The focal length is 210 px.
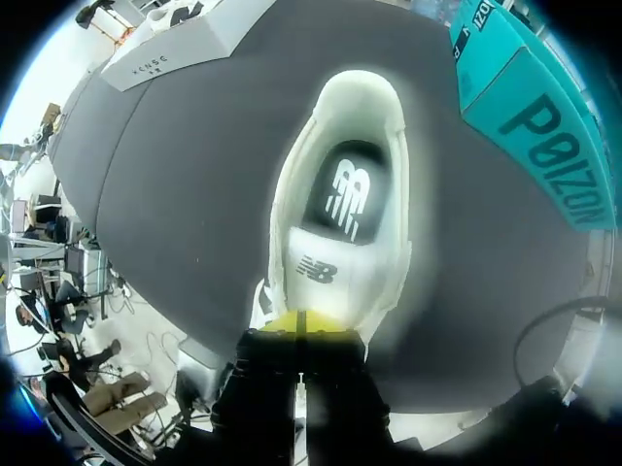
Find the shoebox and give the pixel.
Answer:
(531, 108)

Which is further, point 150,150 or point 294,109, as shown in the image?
point 150,150

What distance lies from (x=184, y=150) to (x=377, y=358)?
13.69 inches

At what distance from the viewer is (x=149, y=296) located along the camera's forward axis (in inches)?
9.08

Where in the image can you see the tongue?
(325, 272)

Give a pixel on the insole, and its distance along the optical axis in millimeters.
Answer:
(345, 200), 152 millimeters

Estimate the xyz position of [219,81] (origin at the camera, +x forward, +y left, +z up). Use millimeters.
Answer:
(218, 125, 226)

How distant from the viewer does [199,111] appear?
0.723 feet

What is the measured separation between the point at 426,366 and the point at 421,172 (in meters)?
0.227

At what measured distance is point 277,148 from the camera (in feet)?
0.667

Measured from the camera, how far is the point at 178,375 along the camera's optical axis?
662 mm

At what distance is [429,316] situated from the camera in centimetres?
18.0

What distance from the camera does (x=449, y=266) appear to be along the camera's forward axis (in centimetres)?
17.7

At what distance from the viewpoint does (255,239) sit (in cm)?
20.6

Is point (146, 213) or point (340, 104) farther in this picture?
point (146, 213)

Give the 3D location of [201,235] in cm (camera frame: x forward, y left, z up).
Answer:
(21.5, 11.8, 0.0)

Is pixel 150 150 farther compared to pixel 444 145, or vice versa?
pixel 150 150

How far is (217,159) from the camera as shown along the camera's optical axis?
0.214m

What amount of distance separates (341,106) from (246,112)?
0.162m

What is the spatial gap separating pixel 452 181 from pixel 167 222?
1.135 ft
